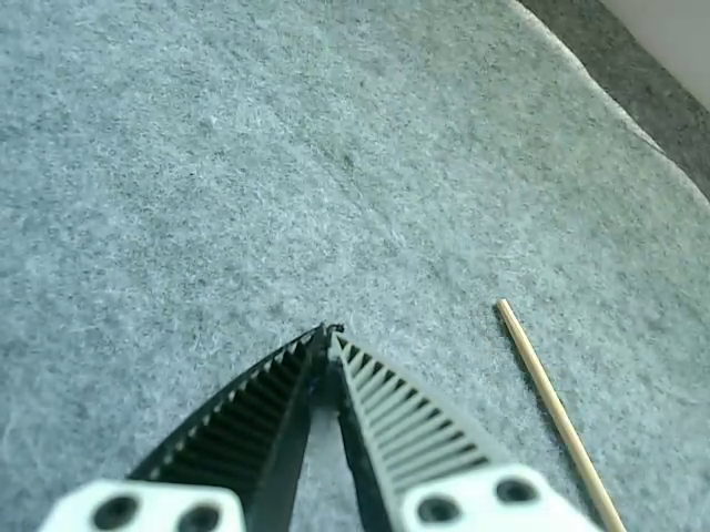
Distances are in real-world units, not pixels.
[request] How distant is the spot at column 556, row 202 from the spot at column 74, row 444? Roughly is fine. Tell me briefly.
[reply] 238mm
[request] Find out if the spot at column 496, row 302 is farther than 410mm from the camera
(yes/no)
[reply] no
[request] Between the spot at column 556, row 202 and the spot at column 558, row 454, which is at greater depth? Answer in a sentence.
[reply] The spot at column 556, row 202 is deeper.
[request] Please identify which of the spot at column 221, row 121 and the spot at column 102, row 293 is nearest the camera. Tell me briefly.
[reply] Going with the spot at column 102, row 293.
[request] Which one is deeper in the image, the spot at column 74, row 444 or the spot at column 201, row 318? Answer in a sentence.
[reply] The spot at column 201, row 318 is farther.
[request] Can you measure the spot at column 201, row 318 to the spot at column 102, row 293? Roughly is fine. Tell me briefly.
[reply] Roughly 32mm.
